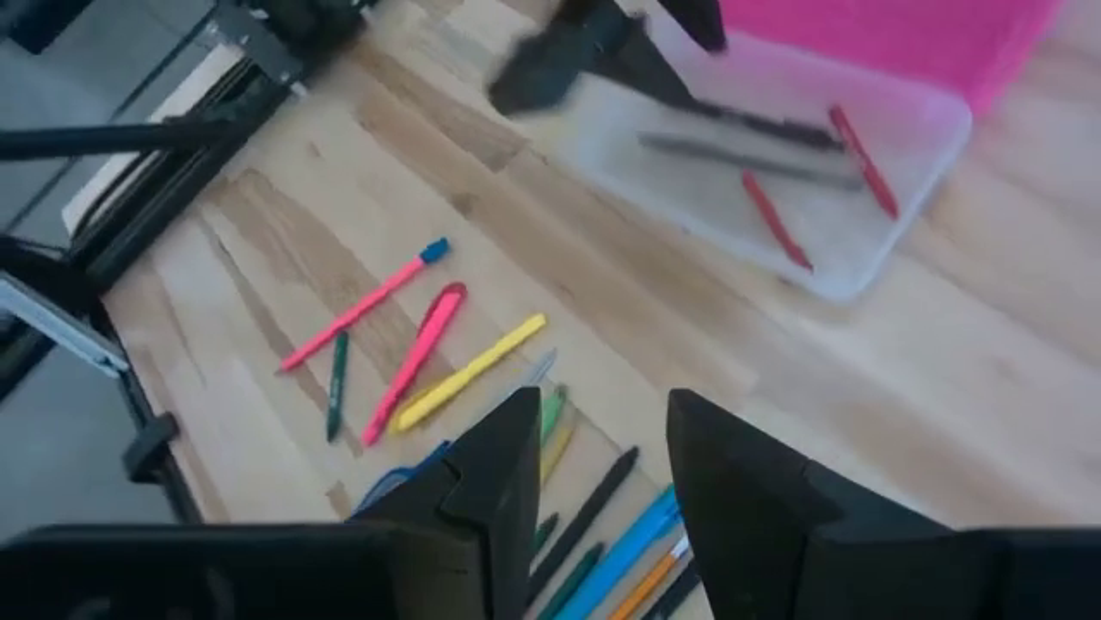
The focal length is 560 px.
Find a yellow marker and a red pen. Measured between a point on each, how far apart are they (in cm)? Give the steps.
Yellow marker: pixel (453, 384), depth ≈ 39.8 cm
Red pen: pixel (444, 307), depth ≈ 42.1 cm
Offset across the image ≈ 5.6 cm
Depth offset = 42.1 - 39.8 = 2.3 cm
Distance = √(offset across the image² + depth offset²) = √(5.6² + 2.3²) = 6.1 cm
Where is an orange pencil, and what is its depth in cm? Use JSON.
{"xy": [666, 562], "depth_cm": 31.6}
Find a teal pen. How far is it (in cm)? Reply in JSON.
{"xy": [659, 517], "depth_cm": 32.0}
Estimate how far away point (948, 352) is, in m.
0.306
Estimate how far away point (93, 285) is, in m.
0.583
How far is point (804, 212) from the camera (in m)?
0.357
